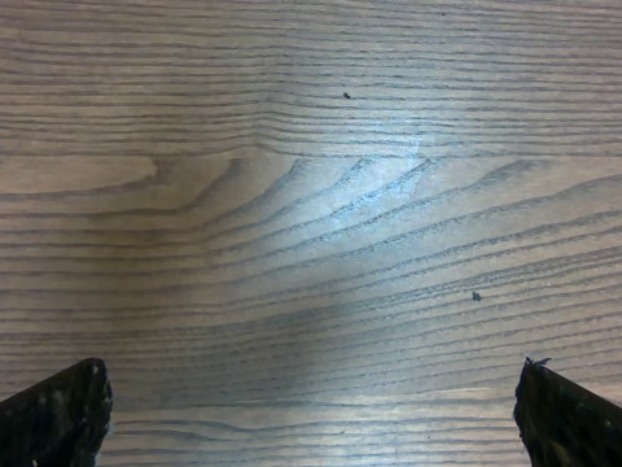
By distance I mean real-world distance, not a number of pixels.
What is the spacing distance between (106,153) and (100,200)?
0.022 meters

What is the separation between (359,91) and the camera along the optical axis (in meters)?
0.206

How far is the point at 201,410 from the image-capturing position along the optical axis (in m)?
0.209

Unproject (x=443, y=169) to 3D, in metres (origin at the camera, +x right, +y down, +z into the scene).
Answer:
(0.067, -0.032, 0.211)

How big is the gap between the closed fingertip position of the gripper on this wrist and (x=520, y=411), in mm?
47

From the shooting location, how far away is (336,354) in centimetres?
21.2

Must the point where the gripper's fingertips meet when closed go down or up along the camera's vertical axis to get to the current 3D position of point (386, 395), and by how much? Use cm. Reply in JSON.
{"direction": "down", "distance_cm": 4.9}

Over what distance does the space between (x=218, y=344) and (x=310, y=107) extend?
0.407 ft

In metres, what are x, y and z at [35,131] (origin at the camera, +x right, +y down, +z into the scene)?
(-0.128, -0.047, 0.196)

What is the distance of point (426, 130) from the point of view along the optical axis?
209 mm

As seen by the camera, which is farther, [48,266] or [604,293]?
[604,293]

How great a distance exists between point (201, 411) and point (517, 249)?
0.180 meters

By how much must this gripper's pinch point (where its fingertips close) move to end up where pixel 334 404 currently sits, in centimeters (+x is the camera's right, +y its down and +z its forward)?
(1.1, 5.3, 11.9)

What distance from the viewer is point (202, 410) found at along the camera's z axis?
0.209 meters

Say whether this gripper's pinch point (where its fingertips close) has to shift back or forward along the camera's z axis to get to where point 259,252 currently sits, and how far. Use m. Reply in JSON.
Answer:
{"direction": "forward", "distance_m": 0.111}

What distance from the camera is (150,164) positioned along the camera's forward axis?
7.89 inches

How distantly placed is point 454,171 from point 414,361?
9.9cm

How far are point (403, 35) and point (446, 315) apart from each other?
0.142 metres

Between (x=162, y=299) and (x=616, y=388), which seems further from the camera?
(x=616, y=388)

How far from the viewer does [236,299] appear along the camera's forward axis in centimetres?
20.7

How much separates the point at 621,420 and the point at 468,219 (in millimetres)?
155

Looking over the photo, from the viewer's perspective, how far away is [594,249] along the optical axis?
219 mm

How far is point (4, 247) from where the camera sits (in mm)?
198

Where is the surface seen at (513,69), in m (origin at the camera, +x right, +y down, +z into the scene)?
(0.103, -0.083, 0.210)
